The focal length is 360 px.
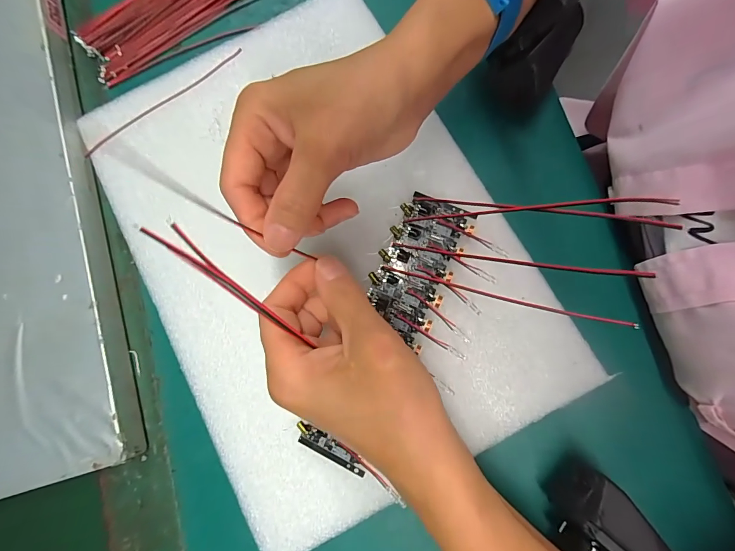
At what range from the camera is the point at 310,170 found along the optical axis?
0.468ft

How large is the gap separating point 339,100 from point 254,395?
0.167 m

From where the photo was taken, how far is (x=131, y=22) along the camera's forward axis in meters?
0.271

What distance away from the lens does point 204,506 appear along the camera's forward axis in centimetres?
22.0

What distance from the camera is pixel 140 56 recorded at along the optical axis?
0.268m

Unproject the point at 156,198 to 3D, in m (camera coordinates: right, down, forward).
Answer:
(-0.139, -0.051, 0.239)

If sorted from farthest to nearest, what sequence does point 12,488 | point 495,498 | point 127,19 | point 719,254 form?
point 127,19
point 12,488
point 719,254
point 495,498

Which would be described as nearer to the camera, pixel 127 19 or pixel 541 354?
pixel 541 354

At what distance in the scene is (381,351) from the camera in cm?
14.0

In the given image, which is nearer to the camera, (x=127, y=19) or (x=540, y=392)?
(x=540, y=392)

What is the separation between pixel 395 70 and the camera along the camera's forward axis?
0.146 metres

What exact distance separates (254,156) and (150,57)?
0.195 metres

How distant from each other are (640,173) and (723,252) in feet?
0.178

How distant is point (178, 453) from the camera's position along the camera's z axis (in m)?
0.224

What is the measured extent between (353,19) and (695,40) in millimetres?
196

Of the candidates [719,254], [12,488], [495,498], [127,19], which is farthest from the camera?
[127,19]

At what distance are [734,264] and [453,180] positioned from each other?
142 mm

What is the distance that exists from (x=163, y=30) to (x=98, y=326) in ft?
0.723

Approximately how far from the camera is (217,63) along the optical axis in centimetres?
25.4

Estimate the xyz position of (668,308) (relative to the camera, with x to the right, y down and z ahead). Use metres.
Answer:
(0.158, 0.017, 0.190)

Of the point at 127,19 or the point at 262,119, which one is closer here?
the point at 262,119

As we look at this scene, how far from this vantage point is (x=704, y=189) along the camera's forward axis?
0.169m

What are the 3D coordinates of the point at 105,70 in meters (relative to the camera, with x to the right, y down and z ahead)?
(-0.193, -0.151, 0.267)
